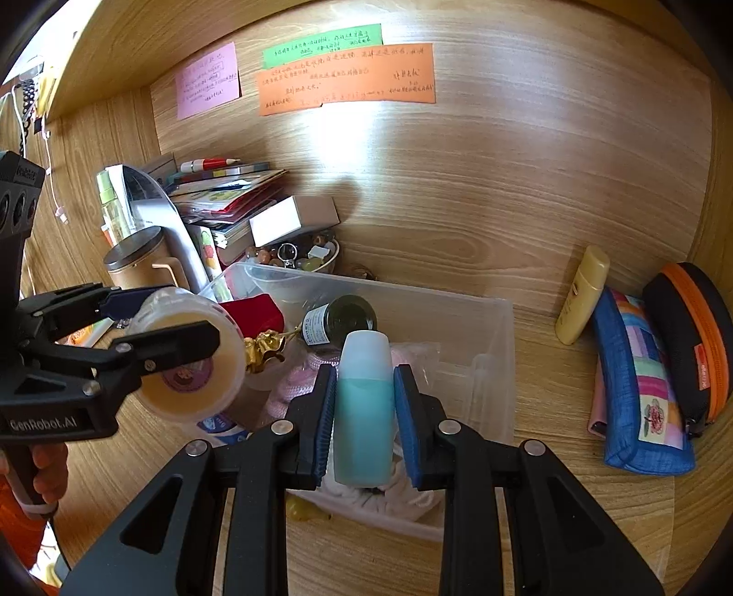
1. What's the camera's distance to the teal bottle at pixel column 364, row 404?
around 108mm
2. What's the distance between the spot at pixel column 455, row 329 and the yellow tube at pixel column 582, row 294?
around 137mm
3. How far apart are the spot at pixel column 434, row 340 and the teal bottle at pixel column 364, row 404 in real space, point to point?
around 140mm
